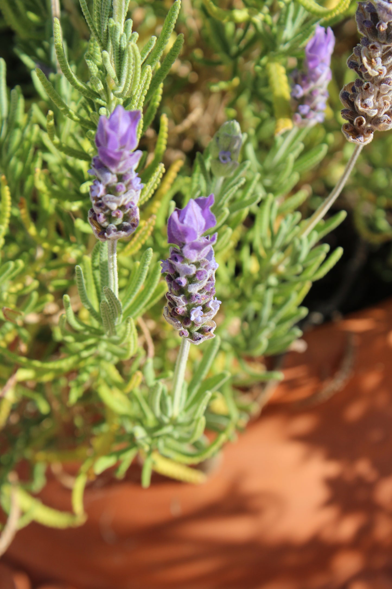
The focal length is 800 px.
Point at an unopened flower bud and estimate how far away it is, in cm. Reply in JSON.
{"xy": [225, 149], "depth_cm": 24.3}
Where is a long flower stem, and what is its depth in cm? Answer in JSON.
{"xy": [332, 194], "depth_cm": 24.1}
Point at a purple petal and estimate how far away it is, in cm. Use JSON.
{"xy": [206, 211], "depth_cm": 20.1}
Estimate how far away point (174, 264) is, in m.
0.196
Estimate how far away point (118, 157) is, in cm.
18.8
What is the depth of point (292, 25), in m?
0.275
